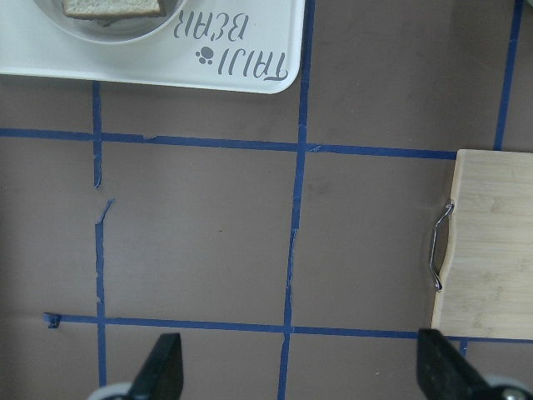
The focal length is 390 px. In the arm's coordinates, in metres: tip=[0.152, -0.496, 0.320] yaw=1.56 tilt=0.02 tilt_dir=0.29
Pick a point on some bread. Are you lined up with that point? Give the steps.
Bread: pixel (97, 12)
Spot straight below the gripper: (277, 213)
Gap right in the image ≈ -0.184 m
Gap up in the image ≈ 0.226 m
Image right, in the arm's axes = (cos(yaw), sin(yaw)) = (cos(1.56), sin(1.56)) = (0.011, 1.000)
Image up, in the arm's axes = (-sin(yaw), cos(yaw)) = (-1.000, 0.011)
Move = gap right × image right + gap up × image up = -0.184 × (0.011, 1.000) + 0.226 × (-1.000, 0.011) = (-0.228, -0.182) m
Goal = tip + move = (0.152, -0.496) + (-0.228, -0.182) = (-0.076, -0.678) m
Distance to move = √((-0.228)² + (-0.182)²) = 0.292 m
Lined up (within 0.02 m)? 0.292 ≥ 0.02, so no
